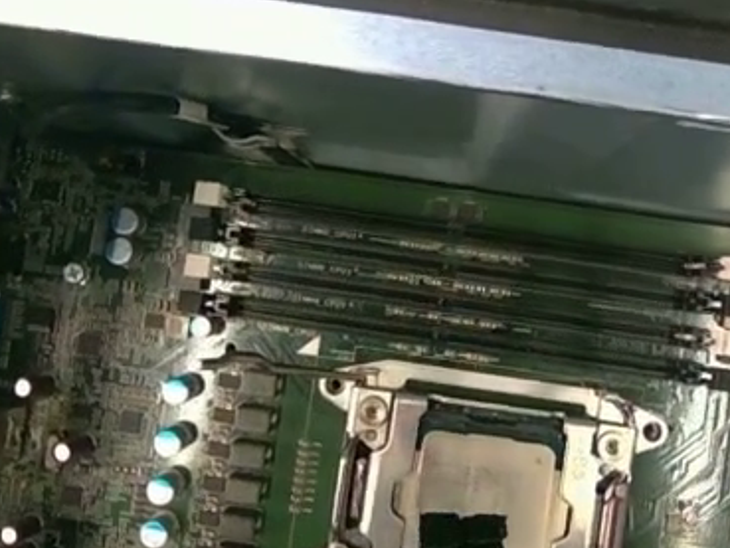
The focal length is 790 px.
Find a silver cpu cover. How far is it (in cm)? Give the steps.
Location: (535, 454)
Opposite edges: (336, 482), (622, 521)
Apparent size = √((622 - 336)² + (521 - 482)²) = 289 px
Physical size ≈ 8.2 cm
Depth = focal length × physical size / apparent size = 790 × 8.2 / 289 = 22.4 cm
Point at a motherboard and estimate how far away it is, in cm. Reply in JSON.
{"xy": [212, 386], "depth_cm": 23.1}
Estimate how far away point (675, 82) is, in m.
0.085
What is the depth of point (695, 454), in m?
0.229
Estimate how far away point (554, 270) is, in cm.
23.0
